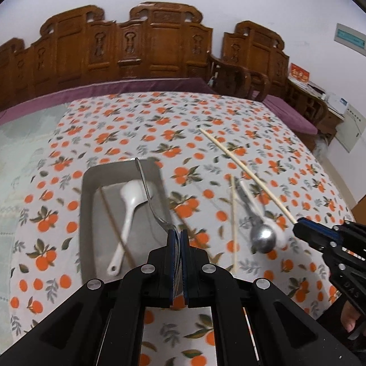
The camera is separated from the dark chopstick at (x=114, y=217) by 10.0in.
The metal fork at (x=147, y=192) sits 10.9in from the camera.
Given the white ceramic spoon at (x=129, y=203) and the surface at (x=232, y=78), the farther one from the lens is the surface at (x=232, y=78).
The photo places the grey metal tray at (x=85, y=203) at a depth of 9.0in.
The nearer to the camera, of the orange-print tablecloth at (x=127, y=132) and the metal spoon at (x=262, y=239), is the metal spoon.
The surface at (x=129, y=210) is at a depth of 9.9in.
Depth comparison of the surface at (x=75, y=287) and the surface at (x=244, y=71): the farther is the surface at (x=244, y=71).
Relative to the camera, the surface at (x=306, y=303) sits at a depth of 7.4in.
